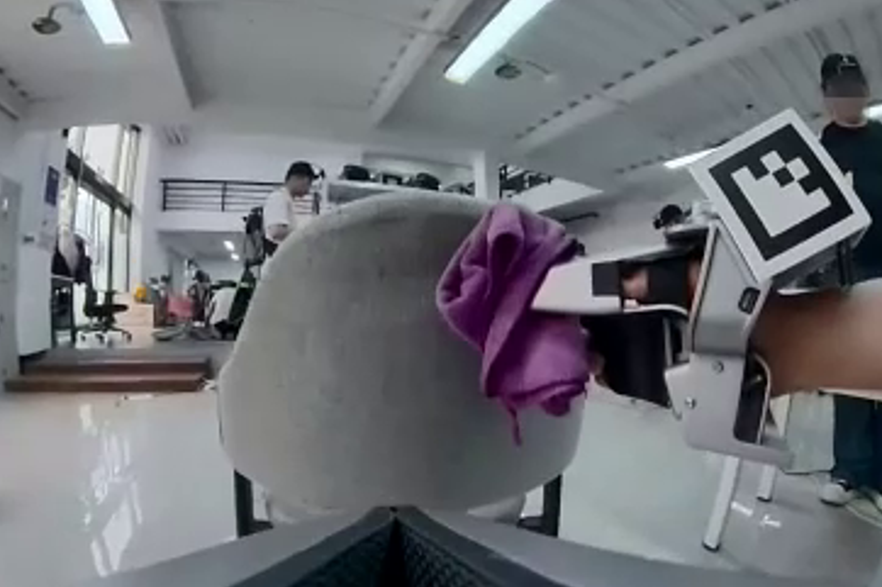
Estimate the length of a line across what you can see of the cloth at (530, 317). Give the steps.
True size ≈ 13.0 cm
Endpoints: (479, 221), (574, 399)
Size in pixels = √((574 - 479)² + (399 - 221)²) = 202 px
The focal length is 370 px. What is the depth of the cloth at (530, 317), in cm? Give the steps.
Depth = focal length × true size / size in pixels = 370 × 13.0 / 202 = 23.8 cm
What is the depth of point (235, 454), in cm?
38.4
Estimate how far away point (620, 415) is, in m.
2.429
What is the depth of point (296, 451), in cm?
32.4
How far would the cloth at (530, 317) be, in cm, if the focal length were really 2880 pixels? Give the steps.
Depth = focal length × true size / size in pixels = 2880 × 13.0 / 202 = 185.3 cm
